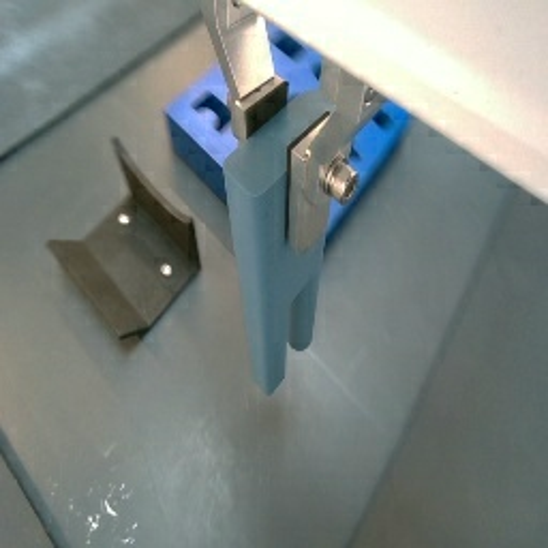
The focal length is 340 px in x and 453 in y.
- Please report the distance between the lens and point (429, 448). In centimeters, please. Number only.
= 30.2
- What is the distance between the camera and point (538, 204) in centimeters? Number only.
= 41.2
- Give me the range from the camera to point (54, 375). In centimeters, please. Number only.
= 33.3
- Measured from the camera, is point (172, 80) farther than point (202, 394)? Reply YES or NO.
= YES.
